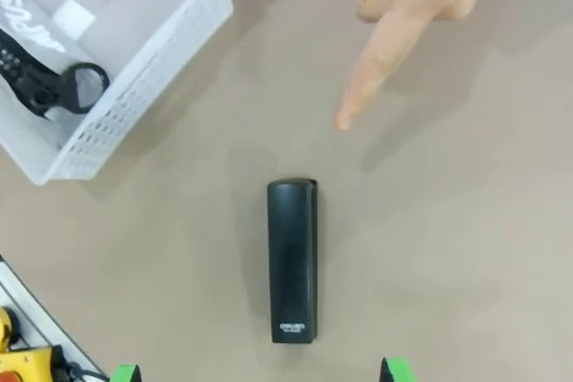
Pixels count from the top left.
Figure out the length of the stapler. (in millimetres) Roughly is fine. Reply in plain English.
Approximately 112 mm.

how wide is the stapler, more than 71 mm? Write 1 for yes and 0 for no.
0

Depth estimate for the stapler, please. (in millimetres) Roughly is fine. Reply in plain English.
287 mm from the camera.

